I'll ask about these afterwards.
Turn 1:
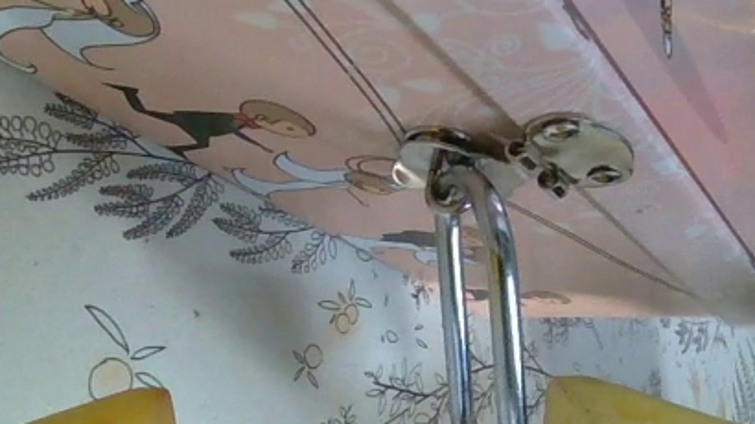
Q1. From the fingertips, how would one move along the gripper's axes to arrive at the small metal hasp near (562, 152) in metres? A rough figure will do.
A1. right 0.03 m, up 0.03 m, forward 0.02 m

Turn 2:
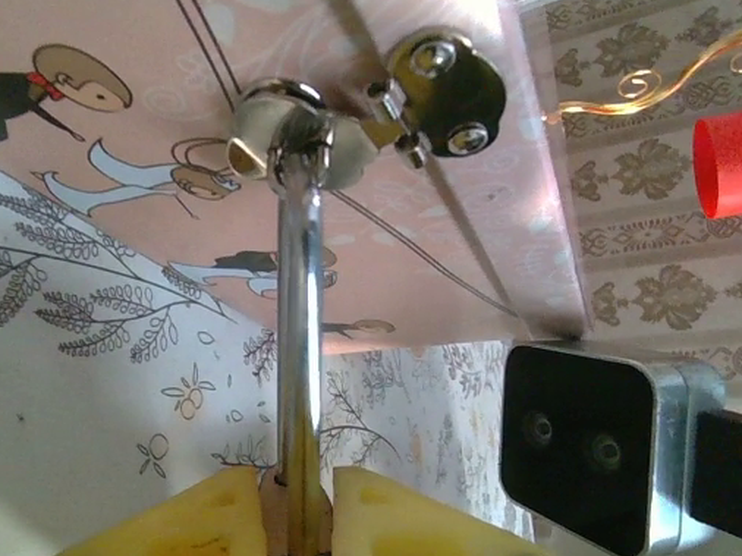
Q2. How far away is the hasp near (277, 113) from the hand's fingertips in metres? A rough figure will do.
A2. 0.06 m

